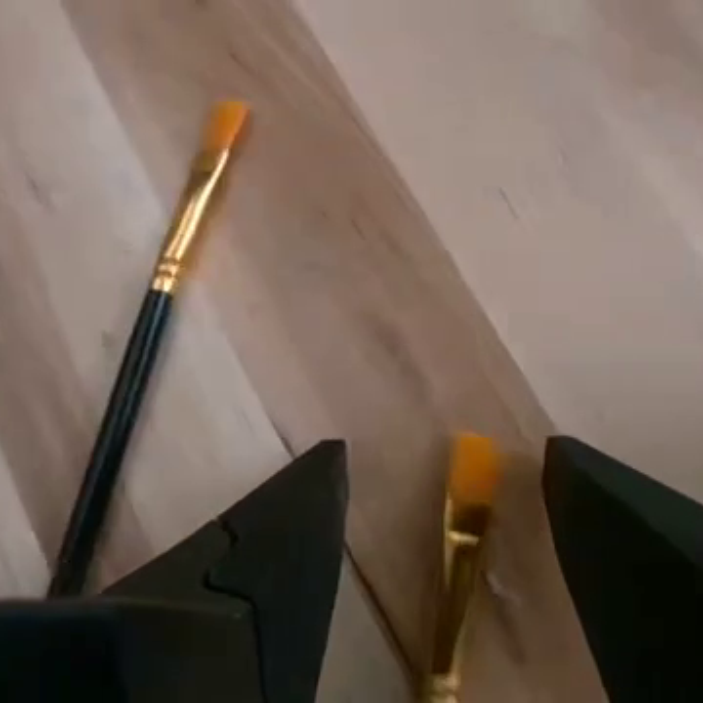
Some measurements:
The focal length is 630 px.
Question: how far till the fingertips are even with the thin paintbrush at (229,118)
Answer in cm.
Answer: 3.7 centimeters

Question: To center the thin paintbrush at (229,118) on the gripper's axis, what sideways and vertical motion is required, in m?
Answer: left by 0.043 meters; up by 0.055 meters

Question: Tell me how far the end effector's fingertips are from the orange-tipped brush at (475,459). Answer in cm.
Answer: 0.4 centimeters

